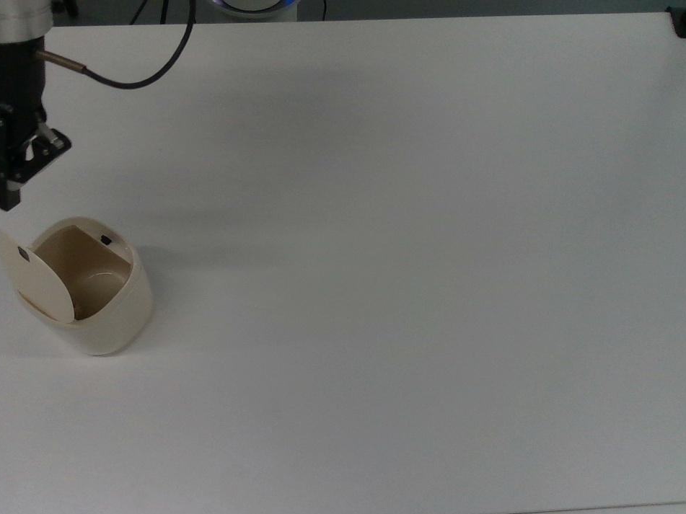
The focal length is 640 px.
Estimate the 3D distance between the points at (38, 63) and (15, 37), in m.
0.041
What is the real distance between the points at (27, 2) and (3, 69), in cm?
5.8
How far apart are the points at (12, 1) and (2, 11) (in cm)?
1.1
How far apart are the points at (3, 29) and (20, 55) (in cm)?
2.9
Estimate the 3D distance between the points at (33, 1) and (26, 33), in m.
0.025
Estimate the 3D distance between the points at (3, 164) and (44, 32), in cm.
13.6
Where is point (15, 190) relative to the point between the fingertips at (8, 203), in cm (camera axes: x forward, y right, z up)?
-2.0, 1.6, 1.1
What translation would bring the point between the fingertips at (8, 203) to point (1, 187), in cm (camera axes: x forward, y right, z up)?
-2.6, 0.6, 1.3
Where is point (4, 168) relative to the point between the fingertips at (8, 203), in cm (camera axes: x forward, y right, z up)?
-4.3, 1.7, 2.8
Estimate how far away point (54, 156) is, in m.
0.561
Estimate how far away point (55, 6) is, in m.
0.524
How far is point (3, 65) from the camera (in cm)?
50.5
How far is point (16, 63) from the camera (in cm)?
51.0
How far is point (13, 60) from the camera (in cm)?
50.6
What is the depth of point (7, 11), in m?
0.475
